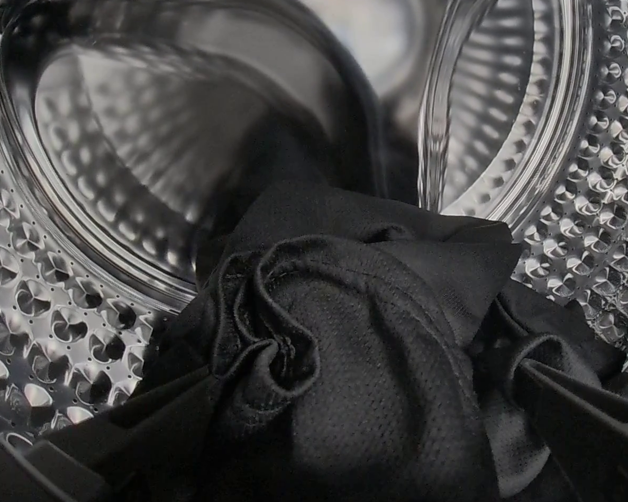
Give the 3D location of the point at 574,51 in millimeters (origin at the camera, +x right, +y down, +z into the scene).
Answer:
(262, -207, 158)

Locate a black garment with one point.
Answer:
[358,392]

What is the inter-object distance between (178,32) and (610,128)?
354mm

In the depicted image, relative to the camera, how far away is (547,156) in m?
0.22

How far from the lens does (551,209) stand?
214 millimetres

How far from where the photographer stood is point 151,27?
0.11 metres

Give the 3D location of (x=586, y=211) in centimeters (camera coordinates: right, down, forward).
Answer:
(25.3, -3.2, 17.7)

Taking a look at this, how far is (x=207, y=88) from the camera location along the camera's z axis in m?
0.14

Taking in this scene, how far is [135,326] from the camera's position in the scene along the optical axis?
18.9cm

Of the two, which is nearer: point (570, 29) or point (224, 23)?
point (224, 23)

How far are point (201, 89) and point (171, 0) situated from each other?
0.05 metres

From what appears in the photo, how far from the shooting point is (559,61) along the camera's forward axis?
178mm

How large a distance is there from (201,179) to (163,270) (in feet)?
0.30

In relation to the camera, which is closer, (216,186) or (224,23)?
(224,23)

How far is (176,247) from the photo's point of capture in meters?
0.22

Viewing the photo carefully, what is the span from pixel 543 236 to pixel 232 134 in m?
0.29

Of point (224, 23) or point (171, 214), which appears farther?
point (171, 214)

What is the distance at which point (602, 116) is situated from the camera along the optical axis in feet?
0.51
